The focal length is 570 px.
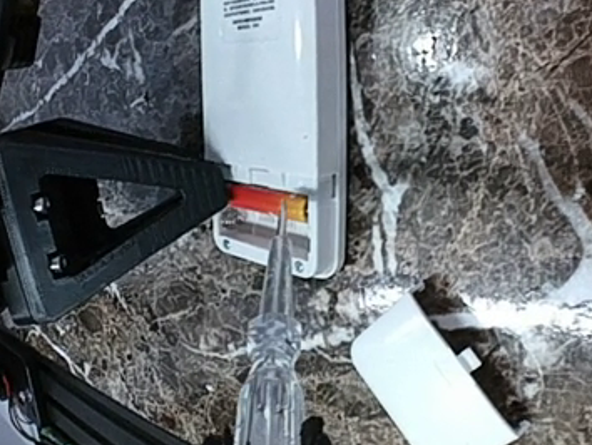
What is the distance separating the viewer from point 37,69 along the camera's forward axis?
33.9cm

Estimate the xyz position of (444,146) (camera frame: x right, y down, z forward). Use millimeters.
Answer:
(42, -21, 157)

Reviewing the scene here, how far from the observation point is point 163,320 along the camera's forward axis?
0.916 feet

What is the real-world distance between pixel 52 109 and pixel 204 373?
191mm

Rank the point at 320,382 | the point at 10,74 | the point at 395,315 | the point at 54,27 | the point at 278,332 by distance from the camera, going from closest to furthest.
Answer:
the point at 278,332 → the point at 395,315 → the point at 320,382 → the point at 54,27 → the point at 10,74

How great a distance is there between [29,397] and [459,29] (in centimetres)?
45.5

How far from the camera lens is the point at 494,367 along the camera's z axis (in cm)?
15.8

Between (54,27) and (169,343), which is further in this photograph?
(54,27)

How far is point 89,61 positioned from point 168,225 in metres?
0.145

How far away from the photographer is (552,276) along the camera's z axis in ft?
0.465

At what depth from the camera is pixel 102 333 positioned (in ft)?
1.094

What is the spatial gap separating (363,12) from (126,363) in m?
0.244

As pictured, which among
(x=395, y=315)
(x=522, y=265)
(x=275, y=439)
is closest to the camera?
(x=275, y=439)

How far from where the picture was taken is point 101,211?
0.747ft

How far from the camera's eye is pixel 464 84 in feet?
0.488

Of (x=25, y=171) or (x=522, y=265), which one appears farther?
(x=25, y=171)

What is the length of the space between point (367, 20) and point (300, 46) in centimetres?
2.2

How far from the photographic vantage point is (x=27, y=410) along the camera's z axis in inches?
18.27

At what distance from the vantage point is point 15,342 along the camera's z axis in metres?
0.466

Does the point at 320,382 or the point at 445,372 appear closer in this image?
the point at 445,372

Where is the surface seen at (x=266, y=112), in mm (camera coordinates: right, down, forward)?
(-9, -35, 178)

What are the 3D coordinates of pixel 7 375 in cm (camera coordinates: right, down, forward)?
(-26.7, 14.9, 47.9)

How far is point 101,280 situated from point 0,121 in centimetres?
28.7
